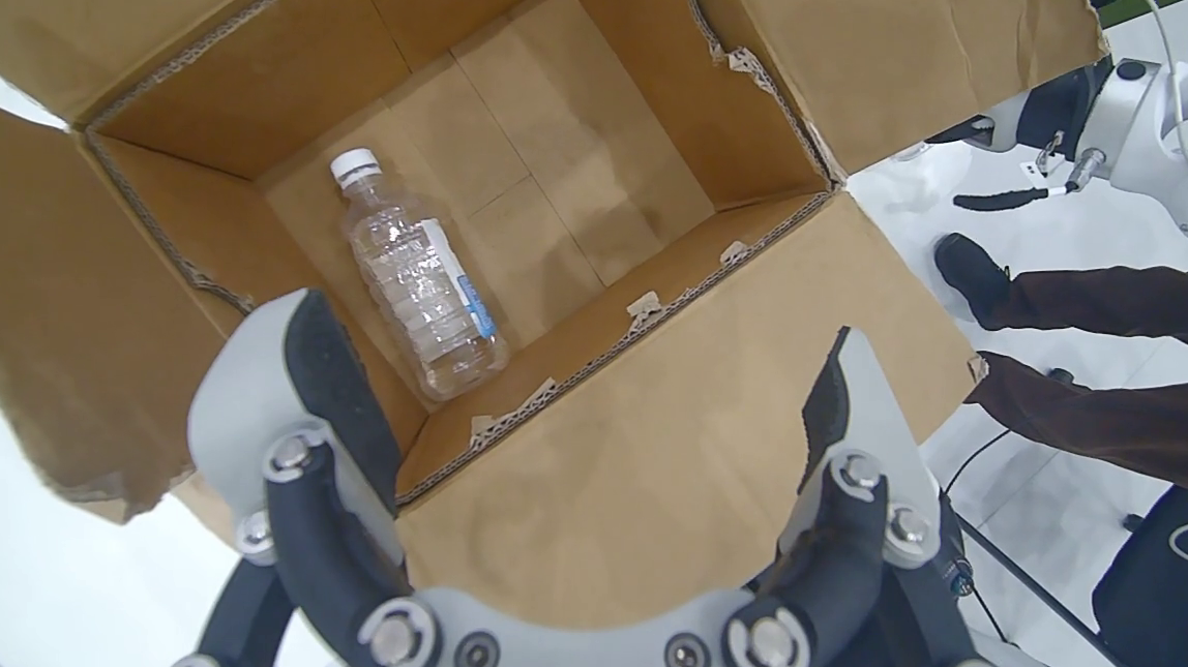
State whether the bottle lies to the right or left of the cardboard box at pixel column 629, row 29 as seen in the image. -> left
Is a gripper opening of 11 cm wide enough to fit around the bottle? -> yes
Down or up: in the picture, where is the bottle compared with the cardboard box at pixel column 629, row 29? -> down
